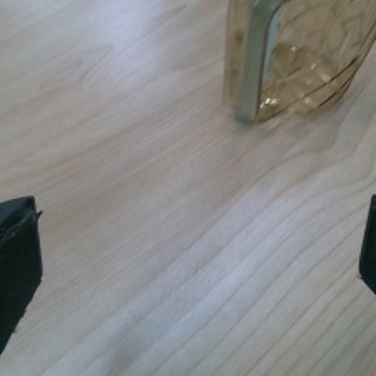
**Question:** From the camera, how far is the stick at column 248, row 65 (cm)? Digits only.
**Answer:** 16.6

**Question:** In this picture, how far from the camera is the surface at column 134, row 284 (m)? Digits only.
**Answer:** 0.167

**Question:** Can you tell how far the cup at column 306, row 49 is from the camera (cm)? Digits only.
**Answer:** 18.1

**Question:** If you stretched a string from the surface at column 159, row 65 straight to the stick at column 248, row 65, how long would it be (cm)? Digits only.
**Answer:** 9.9

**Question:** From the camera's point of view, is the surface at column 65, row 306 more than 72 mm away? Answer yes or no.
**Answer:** Yes.

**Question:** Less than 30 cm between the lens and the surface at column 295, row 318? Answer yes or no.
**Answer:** Yes.

